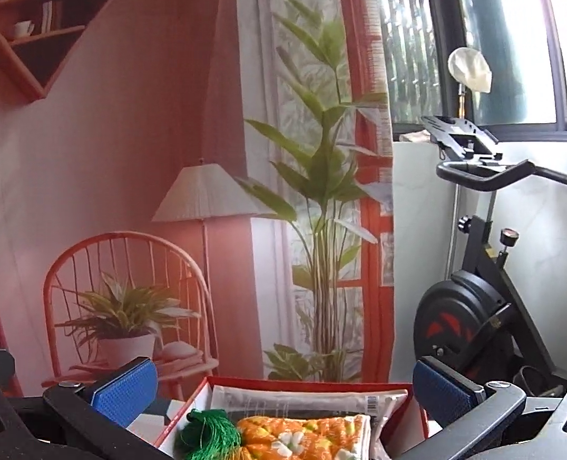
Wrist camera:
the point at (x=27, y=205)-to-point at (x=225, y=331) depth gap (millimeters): 183
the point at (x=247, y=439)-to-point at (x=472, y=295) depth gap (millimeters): 671
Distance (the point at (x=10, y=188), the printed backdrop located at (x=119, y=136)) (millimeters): 289
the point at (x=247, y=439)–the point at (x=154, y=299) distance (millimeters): 551
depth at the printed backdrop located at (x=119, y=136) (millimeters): 814
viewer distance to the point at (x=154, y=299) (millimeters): 885
